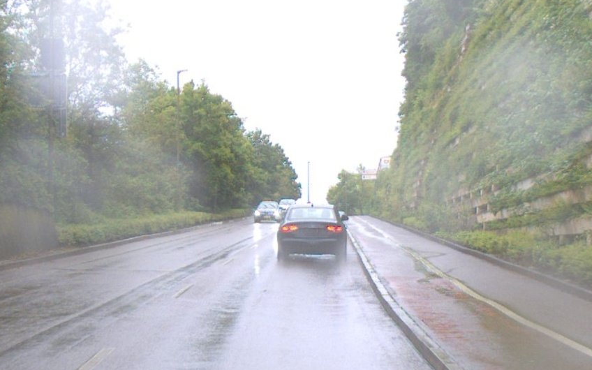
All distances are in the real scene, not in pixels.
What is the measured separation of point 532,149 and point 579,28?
3.46 metres

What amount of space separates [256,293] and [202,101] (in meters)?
53.9

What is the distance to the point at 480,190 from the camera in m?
34.4

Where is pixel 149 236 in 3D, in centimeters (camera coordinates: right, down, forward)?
(-541, 181, 4148)

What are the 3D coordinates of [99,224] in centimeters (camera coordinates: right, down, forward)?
(-619, 118, 3542)

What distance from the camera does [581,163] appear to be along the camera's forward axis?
22.0 m

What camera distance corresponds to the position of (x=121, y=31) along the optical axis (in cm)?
4008

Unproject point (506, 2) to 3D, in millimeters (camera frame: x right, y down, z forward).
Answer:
(8274, -6837, 44520)

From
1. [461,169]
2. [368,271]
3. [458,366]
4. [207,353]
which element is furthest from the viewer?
[461,169]

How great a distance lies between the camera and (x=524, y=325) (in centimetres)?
1259

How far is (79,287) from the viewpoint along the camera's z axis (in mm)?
18979

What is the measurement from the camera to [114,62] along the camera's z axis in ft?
128

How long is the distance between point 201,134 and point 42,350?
59.9 metres

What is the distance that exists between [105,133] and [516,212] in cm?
1610

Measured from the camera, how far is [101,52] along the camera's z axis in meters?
43.5

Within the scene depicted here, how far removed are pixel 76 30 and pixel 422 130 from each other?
111 feet

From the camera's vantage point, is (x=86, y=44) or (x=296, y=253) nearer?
(x=296, y=253)

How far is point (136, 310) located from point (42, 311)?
1301 millimetres

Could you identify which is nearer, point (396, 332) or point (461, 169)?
point (396, 332)

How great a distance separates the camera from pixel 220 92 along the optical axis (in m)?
71.8

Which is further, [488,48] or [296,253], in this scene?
[488,48]

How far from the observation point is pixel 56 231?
30201mm

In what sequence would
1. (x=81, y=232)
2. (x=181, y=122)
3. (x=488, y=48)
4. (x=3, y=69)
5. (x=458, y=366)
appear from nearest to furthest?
1. (x=458, y=366)
2. (x=3, y=69)
3. (x=81, y=232)
4. (x=488, y=48)
5. (x=181, y=122)
